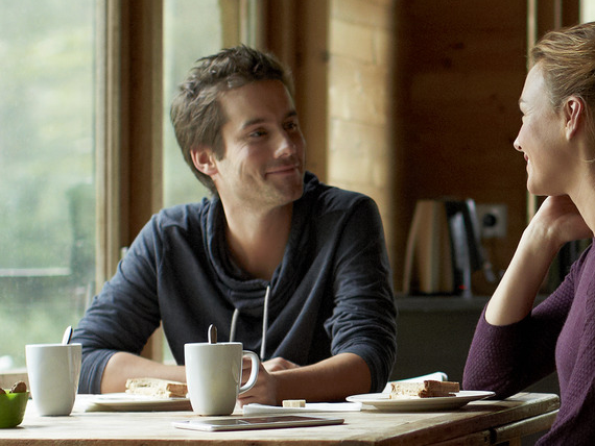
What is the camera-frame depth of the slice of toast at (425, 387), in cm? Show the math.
Edges: (390, 391), (459, 386)
Actual size across the view: about 10.6 cm
Apparent size = sqrt((459 - 390)^2 + (391 - 386)^2) = 69 px
Focal length: about 3260 px
Depth = focal length * actual size / apparent size = 3260 * 10.6 / 69 = 500.8 cm
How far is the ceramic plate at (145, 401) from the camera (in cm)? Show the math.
Edges: (86, 402), (189, 402)
Actual size across the view: about 15.9 cm
Apparent size = 189 - 86 = 103 px
Depth = focal length * actual size / apparent size = 3260 * 15.9 / 103 = 503.2 cm
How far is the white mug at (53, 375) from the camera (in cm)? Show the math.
Edges: (53, 344), (53, 416)
Actual size across the view: about 11.0 cm
Apparent size = 416 - 344 = 72 px
Depth = focal length * actual size / apparent size = 3260 * 11.0 / 72 = 498.1 cm
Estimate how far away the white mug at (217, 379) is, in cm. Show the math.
Edges: (185, 376), (258, 376)
Actual size across the view: about 10.9 cm
Apparent size = 258 - 185 = 73 px
Depth = focal length * actual size / apparent size = 3260 * 10.9 / 73 = 486.8 cm
